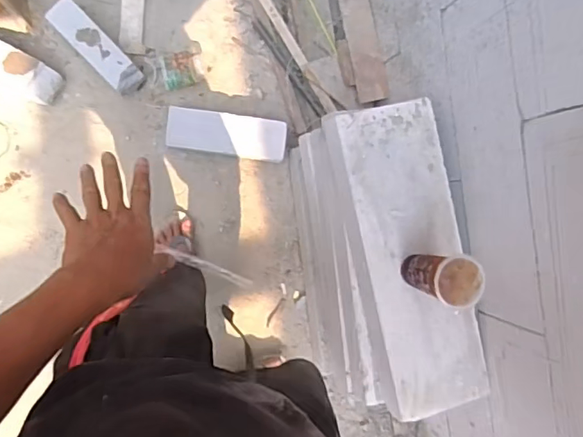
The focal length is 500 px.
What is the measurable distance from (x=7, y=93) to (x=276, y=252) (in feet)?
2.61

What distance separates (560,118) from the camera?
2.407 ft

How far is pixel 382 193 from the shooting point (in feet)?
3.09

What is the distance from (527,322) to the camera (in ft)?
2.88

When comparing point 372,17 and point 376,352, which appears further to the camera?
point 372,17

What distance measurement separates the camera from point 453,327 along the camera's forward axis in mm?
1000

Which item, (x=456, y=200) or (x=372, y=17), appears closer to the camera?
(x=456, y=200)

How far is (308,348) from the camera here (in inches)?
54.22

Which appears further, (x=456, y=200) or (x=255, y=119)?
(x=255, y=119)

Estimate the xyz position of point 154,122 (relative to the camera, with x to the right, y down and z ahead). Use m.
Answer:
(-0.363, -0.254, 1.308)

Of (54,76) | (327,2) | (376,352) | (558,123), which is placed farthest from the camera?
(327,2)

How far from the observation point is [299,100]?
4.407ft

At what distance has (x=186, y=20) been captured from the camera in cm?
133.2

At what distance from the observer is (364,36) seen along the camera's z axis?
52.14 inches

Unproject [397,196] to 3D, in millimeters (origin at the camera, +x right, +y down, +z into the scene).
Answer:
(202, -42, 951)

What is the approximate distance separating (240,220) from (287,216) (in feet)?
0.42

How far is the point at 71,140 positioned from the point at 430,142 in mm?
895

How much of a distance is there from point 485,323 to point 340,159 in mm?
445

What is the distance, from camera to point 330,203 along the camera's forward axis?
1.08 metres

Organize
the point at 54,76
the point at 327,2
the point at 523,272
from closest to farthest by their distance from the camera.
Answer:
the point at 523,272 < the point at 54,76 < the point at 327,2

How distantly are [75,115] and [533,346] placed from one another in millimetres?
1158

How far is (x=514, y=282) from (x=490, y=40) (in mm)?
431

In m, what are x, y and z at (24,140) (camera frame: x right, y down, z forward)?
(-0.670, -0.197, 1.235)
